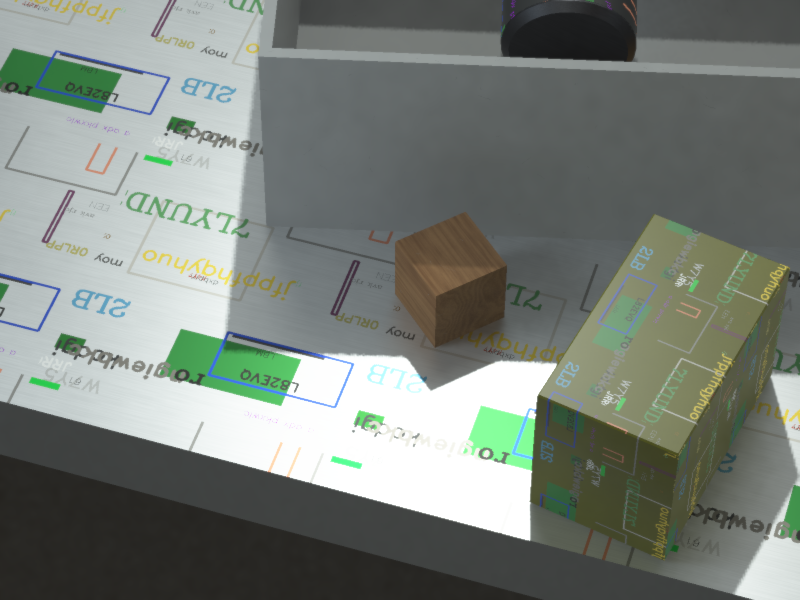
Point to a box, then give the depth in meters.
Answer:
(656, 385), 1.214 meters

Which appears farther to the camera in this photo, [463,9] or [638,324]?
[463,9]

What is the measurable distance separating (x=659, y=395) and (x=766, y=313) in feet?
0.241

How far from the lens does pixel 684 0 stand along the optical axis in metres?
1.480

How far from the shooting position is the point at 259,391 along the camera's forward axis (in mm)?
1314

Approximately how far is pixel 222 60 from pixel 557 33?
0.686ft

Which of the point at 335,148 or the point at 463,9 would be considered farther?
the point at 463,9

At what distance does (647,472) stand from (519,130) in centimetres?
19.6

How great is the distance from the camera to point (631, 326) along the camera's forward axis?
123.6cm

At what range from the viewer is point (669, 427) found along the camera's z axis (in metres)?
1.200

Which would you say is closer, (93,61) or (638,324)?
(638,324)

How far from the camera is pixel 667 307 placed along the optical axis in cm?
124.3

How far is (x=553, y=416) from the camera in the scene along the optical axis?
3.988ft

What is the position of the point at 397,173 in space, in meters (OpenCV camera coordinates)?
(-0.001, -0.062, 1.345)

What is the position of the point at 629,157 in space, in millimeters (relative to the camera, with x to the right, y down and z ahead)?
(110, -68, 1328)

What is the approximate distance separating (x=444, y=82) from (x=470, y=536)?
1.513ft

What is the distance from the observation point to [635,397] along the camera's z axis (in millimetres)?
1210

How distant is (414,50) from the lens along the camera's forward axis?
1.455 metres
